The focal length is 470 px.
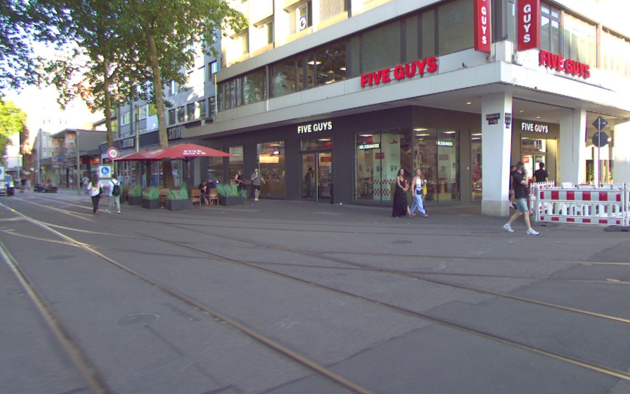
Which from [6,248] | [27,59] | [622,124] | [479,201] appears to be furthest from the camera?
[27,59]

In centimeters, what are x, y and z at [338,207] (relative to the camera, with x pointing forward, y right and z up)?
(1936, 100, -39)

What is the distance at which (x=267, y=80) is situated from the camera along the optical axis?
2515cm

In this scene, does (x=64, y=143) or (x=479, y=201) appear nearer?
(x=479, y=201)

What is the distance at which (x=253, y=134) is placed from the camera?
27.9 m

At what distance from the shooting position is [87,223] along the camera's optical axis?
51.6 ft

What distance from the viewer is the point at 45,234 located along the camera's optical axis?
1302cm

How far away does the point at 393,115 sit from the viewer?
18903mm

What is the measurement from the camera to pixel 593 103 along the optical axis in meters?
19.4

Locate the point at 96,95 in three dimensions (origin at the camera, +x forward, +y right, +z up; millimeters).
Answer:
(39257, -18321, 8174)

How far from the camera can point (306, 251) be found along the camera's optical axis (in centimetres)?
932

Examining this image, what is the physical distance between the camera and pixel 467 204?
65.2 feet

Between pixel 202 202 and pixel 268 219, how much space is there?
924cm

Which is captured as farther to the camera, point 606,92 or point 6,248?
point 606,92

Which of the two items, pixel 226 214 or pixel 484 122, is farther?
pixel 226 214

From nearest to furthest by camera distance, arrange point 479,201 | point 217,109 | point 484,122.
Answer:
point 484,122 → point 479,201 → point 217,109

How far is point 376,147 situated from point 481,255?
13822 millimetres

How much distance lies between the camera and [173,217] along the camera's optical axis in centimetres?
1695

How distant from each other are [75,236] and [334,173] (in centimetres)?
1222

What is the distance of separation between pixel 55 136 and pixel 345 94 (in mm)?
76102

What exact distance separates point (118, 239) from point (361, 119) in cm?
1202

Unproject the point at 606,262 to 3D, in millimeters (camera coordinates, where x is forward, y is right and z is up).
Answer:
(7554, 4712, -1021)

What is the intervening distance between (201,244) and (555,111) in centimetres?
1867
